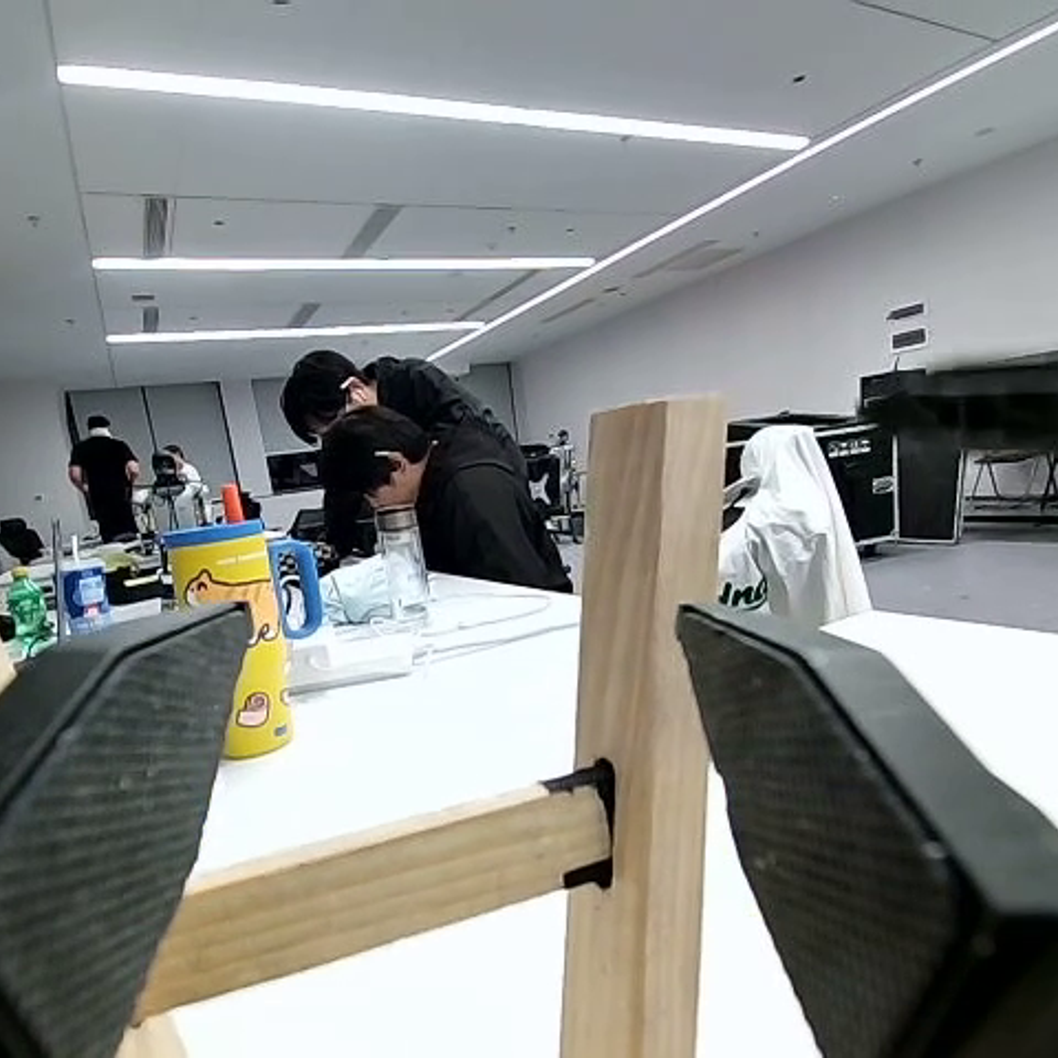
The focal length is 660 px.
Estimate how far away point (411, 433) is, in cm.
153.0
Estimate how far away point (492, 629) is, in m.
0.921
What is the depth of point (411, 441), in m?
1.524
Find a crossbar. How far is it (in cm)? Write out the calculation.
Location: (378, 882)
Opposite edges: (357, 837), (388, 942)
Span in the image = √((388 - 357)² + (942 - 837)²) = 109 px
Actual span ≈ 2.4 cm
Depth = focal length · actual span / span in the image = 660 · 2.4 / 109 = 14.5 cm
